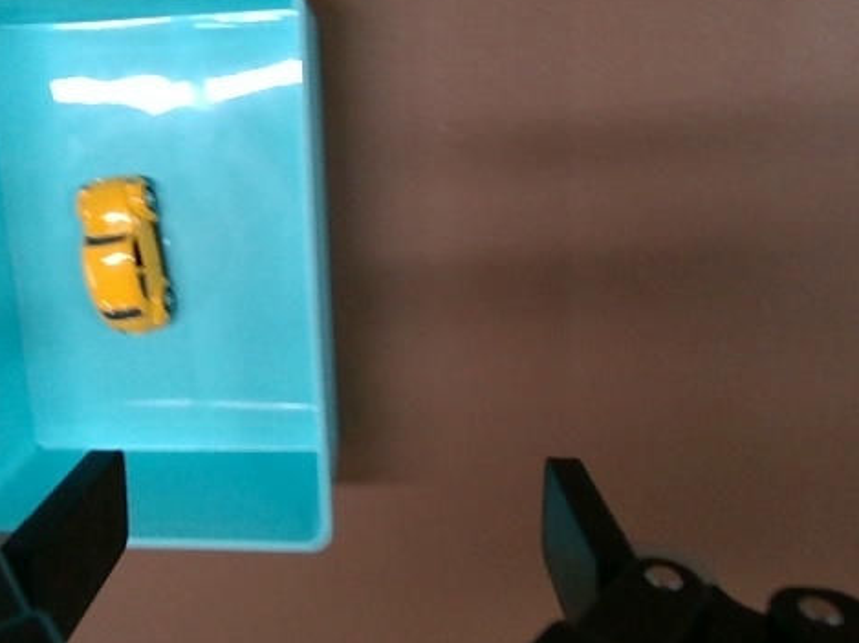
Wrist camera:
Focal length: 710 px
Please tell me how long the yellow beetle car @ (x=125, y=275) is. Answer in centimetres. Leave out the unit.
10

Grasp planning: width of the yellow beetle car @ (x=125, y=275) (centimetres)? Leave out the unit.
5

